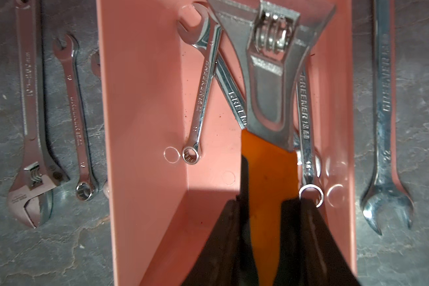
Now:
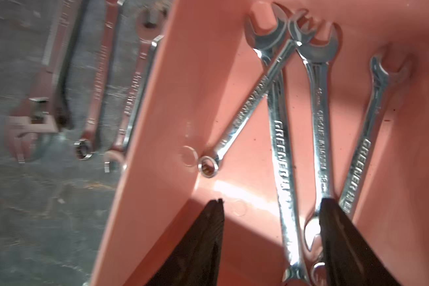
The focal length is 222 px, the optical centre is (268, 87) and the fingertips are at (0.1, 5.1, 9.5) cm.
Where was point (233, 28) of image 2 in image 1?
[170, 35]
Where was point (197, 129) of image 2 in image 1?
[171, 130]
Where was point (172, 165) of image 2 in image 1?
[160, 169]
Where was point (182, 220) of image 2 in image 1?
[185, 207]
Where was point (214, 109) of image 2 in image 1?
[180, 107]
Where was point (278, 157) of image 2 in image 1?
[242, 120]
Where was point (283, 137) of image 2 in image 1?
[239, 103]
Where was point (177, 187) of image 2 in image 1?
[171, 185]
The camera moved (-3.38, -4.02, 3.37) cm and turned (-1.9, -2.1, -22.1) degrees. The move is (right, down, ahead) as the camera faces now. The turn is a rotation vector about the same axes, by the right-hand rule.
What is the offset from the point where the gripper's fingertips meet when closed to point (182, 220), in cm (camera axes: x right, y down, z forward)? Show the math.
In image 1: (185, 207)
Lens distortion: small
Corrected for the turn = (185, 207) rotated by (1.9, 2.1, 22.1) degrees = (159, 159)
Disparity in y = 159 − 220 = -61 px
Pixels from centre = 159 − 87 = 72 px
Depth = (focal length × move down − pixels from centre × move ahead) / disparity = (222 × (-4.02) − 72 × 3.37) / (-61) = (-892.44 − 242.64) / (-61) = -1135.08 / (-61) = 18.6 cm
Right of the camera ≈ -7.3 cm
Down from the camera ≈ 10.3 cm
From the fingertips = (right, down, depth) − fingertips = (-7.3, 10.3, 18.6) − (0.1, 5.1, 9.5) = (-7.4, 5.2, 9.1) cm
Between the fingers? no
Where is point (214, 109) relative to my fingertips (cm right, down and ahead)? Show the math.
In image 1: (180, 107)
Lens distortion: small
Corrected for the turn = (180, 107) rotated by (1.9, 2.1, 22.1) degrees = (189, 67)
Disparity in y = 67 − 109 = -42 px
Pixels from centre = 67 − 87 = -20 px
Depth = (focal length × move down − pixels from centre × move ahead) / disparity = (222 × (-4.02) − (-20) × 3.37) / (-42) = (-892.44 − (-67.4)) / (-42) = -825.04 / (-42) = 19.6 cm
Right of the camera ≈ -4.7 cm
Down from the camera ≈ 1.8 cm
From the fingertips = (right, down, depth) − fingertips = (-4.7, 1.8, 19.6) − (0.1, 5.1, 9.5) = (-4.8, -3.3, 10.1) cm
Between the fingers? no
